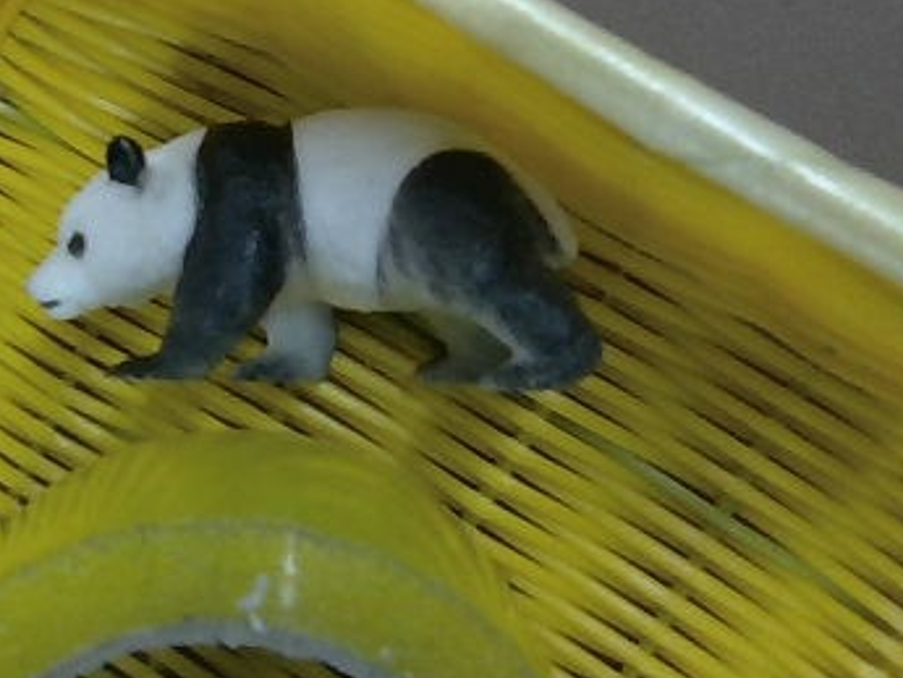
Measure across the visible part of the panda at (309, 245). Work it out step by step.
Real size ≈ 8.2 cm
Edge pixels: (57, 238), (575, 253)
Size in pixels = √((575 − 57)² + (253 − 238)²) = 518 px
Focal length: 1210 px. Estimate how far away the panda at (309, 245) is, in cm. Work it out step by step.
Depth = focal length × real size ÷ size in pixels = 1210 × 8.2 ÷ 518 = 19.2 cm
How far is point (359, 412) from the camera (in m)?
0.217
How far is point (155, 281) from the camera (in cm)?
19.1
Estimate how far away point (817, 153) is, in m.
0.137
